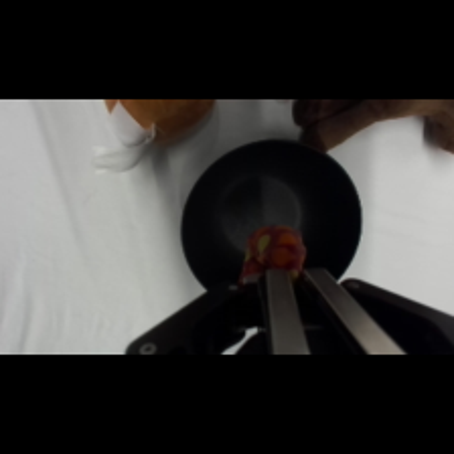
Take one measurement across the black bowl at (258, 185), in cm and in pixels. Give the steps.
True size ≈ 16.9 cm
Edge pixels: (183, 217), (359, 206)
Size in the image = √((359 − 183)² + (217 − 206)²) = 176 px
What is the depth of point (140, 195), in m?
0.277
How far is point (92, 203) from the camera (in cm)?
27.6
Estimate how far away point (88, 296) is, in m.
0.309
